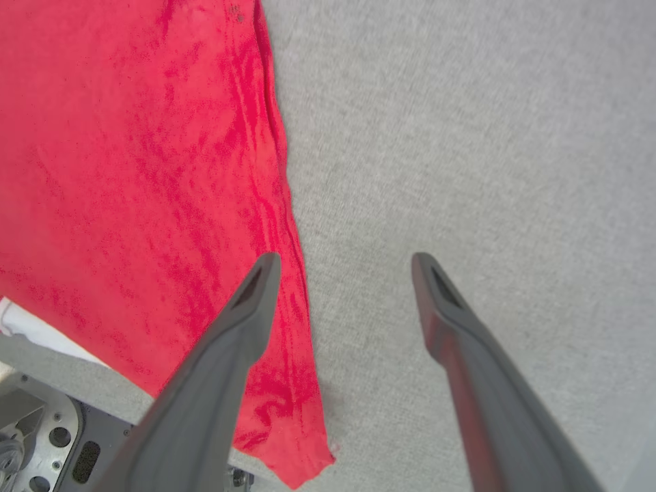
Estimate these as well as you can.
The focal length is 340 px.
Point (20, 75) — depth? [inches]
7.5 in
How far from the camera would you say point (179, 262) is? [inches]
7.8 in
camera to point (341, 261) distance pls
[inches]
7.8 in
Estimate the camera's range to point (532, 307). [inches]
8.0 in
Report the depth value at point (149, 304). [inches]
7.9 in
